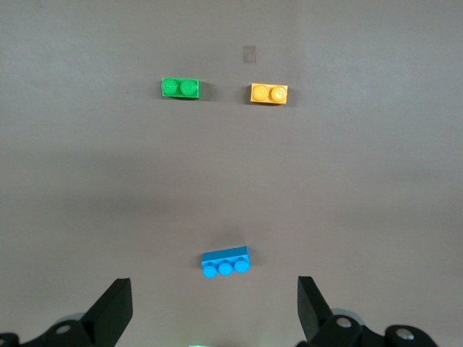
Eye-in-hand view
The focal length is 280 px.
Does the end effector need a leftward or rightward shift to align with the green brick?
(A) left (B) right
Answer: A
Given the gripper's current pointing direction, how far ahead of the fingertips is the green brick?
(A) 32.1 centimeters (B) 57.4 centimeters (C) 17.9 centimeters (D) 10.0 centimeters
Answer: A
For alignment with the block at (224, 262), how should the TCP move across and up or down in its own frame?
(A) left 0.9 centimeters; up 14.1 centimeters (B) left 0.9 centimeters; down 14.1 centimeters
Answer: B
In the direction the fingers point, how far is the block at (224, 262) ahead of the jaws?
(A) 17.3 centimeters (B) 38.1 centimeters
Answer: B
